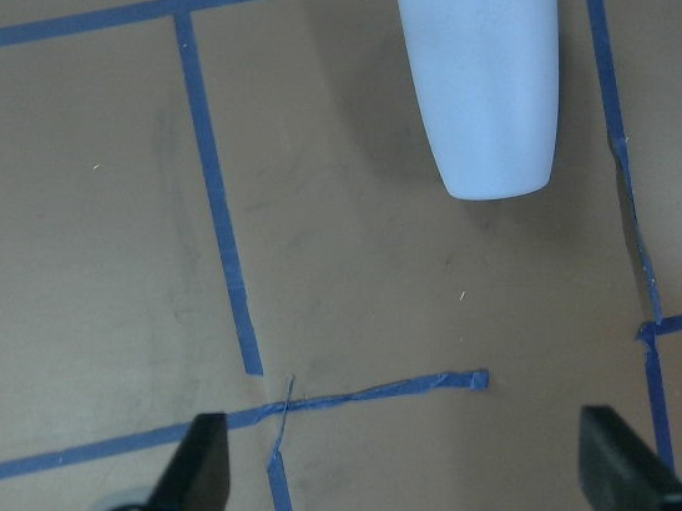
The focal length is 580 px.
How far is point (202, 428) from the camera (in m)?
0.13
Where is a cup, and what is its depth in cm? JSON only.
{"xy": [480, 28], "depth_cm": 27.3}
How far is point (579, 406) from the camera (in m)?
0.36
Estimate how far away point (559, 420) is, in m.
0.36
